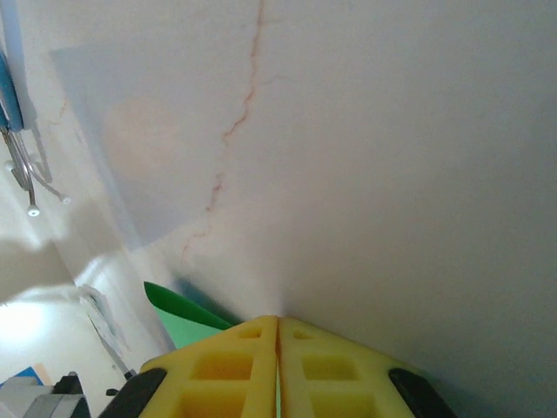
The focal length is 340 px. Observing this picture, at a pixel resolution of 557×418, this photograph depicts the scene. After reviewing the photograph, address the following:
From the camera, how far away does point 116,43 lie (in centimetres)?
9.9

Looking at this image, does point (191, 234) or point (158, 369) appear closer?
point (158, 369)

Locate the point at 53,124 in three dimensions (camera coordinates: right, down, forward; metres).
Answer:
(-0.138, -0.052, 0.209)

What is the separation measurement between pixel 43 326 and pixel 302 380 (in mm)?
784

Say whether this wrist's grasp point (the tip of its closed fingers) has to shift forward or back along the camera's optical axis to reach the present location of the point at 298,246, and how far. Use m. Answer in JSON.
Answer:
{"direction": "back", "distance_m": 0.018}

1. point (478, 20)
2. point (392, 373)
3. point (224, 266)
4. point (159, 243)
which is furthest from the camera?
point (159, 243)

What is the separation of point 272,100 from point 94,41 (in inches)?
3.28

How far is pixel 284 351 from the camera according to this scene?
0.234ft

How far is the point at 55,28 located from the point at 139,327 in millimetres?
245

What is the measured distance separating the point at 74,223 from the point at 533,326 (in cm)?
36.3

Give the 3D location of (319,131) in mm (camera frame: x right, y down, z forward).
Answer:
(7, -13, 58)

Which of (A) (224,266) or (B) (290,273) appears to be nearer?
(B) (290,273)

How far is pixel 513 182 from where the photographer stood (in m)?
0.039

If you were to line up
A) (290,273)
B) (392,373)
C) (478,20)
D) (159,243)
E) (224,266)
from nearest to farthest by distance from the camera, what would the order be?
(478,20)
(392,373)
(290,273)
(224,266)
(159,243)

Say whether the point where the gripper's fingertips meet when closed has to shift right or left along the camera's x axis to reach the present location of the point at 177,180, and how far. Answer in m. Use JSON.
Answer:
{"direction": "left", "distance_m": 0.032}

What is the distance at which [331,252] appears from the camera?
6.8 centimetres

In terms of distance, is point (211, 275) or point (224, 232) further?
point (211, 275)

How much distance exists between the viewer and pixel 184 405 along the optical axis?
58mm

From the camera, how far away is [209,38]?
0.068 meters

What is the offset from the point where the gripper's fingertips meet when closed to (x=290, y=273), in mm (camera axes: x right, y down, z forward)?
(2, -18, -11)

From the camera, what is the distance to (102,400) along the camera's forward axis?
2.558ft

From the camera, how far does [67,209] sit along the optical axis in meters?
0.322

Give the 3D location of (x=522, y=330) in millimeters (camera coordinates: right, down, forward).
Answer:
(33, 17, 46)

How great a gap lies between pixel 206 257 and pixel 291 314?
0.130 ft

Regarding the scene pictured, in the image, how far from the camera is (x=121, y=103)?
0.115 metres

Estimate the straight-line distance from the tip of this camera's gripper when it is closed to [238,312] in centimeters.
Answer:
2.7
